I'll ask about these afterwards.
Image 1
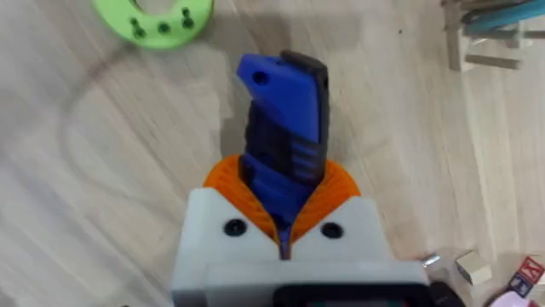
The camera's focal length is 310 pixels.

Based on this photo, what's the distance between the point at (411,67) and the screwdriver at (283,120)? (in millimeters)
219 mm
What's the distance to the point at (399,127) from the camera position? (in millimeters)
345 mm
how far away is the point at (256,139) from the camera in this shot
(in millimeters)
170 mm
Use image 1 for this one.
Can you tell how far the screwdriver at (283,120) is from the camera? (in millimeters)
164 mm
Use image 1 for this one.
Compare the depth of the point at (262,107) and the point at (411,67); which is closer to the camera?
The point at (262,107)
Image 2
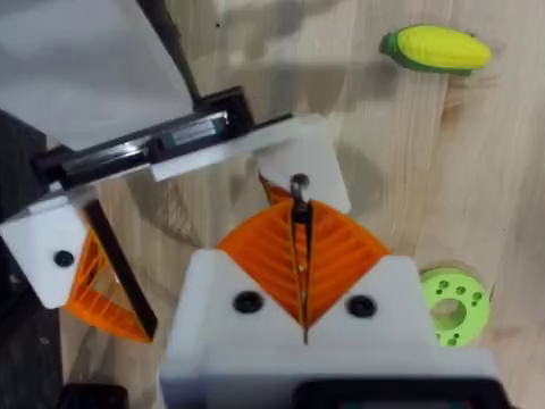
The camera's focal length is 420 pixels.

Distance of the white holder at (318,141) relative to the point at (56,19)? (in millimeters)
122 mm
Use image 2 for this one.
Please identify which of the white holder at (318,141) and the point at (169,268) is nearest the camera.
The white holder at (318,141)
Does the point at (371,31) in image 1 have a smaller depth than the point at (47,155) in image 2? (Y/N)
N
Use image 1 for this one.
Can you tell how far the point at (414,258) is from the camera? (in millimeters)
429 mm
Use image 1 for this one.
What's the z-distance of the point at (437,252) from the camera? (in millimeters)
435 mm
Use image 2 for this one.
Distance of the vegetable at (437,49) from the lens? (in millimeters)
328 mm
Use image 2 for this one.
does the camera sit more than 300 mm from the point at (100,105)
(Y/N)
N
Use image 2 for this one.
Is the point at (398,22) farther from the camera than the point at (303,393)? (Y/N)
Y
